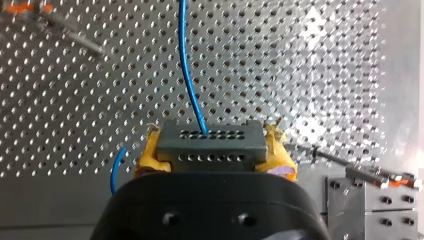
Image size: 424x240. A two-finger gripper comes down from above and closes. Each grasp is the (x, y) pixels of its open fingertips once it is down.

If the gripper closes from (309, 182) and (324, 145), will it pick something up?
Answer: No

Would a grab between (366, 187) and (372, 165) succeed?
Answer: Yes

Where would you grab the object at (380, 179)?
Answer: [[355, 189], [364, 157]]

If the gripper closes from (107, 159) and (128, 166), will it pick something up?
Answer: Yes

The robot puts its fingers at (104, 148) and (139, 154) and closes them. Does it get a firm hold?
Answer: Yes

